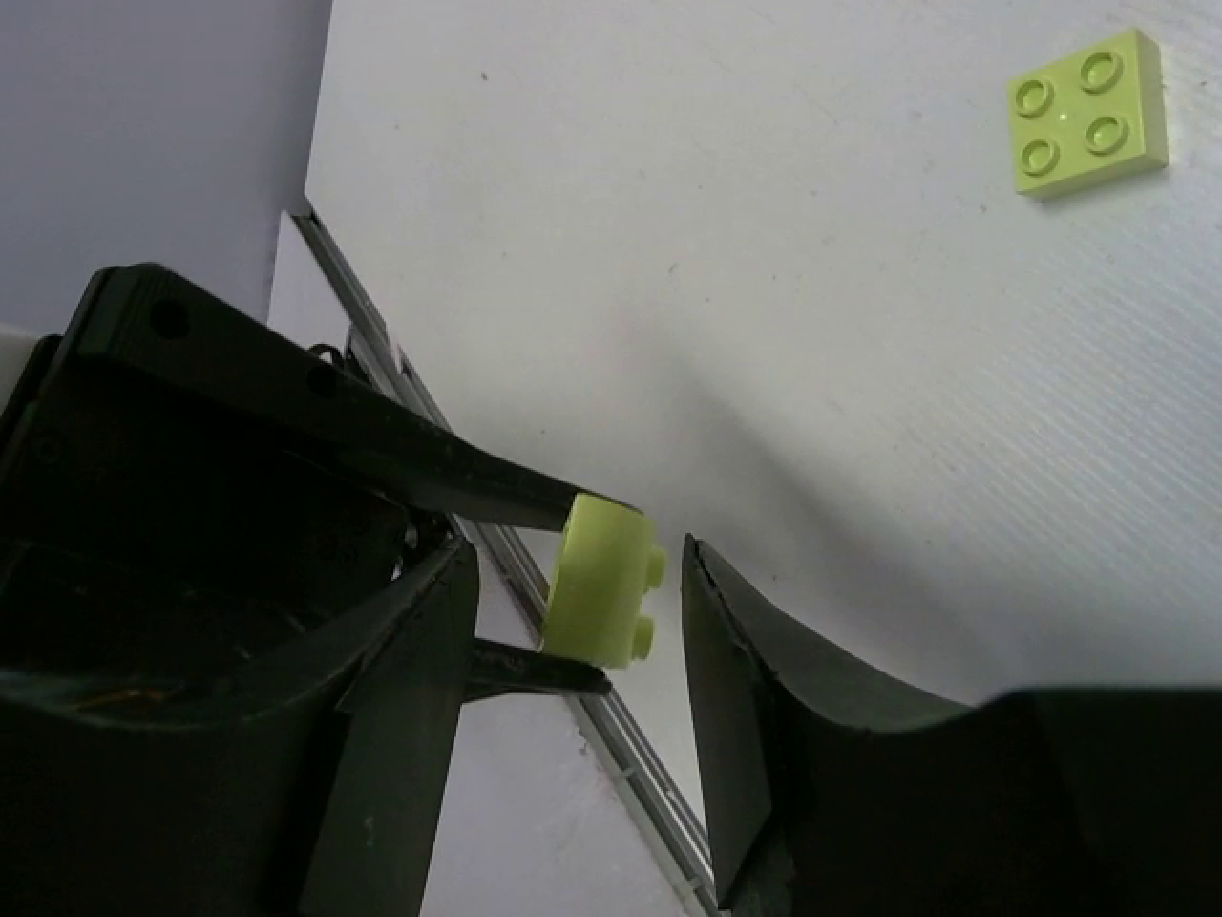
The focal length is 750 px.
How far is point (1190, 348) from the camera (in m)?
0.20
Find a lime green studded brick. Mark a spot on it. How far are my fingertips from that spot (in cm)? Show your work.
Where the fingertips would meet: pixel (579, 553), depth ≈ 14.9 cm
Lime green studded brick: pixel (1089, 123), depth ≈ 19.0 cm
Ahead = object depth - fingertip depth = 19.0 - 14.9 = 4.1 cm
Right of the fingertips ≈ 12.9 cm
Down from the fingertips ≈ -10.6 cm
Distance = sqrt(ahead^2 + right^2 + down^2) = sqrt(4.1^2 + 12.9^2 + (-10.6)^2) = 17.2 cm
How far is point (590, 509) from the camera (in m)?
0.16
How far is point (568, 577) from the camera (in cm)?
15.7
